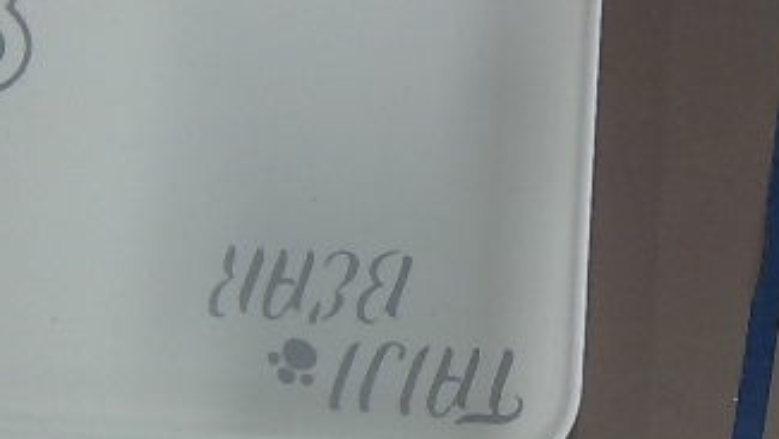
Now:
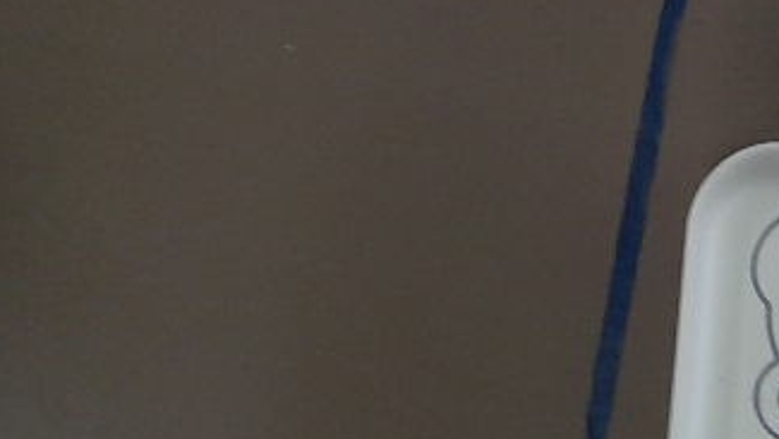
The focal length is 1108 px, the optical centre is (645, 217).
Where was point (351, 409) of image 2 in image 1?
out of view
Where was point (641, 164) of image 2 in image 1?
out of view
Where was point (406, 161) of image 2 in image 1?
out of view
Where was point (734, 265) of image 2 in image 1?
out of view
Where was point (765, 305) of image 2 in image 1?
out of view
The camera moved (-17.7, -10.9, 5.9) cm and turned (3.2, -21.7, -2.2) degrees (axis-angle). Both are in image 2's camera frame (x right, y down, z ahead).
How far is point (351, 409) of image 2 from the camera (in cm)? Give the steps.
Same point in image 1: out of view, so can't triangulate
Depth by eye ≈ 45.6 cm
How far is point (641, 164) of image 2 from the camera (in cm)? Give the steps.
Same point in image 1: out of view, so can't triangulate
Depth by eye ≈ 41.5 cm
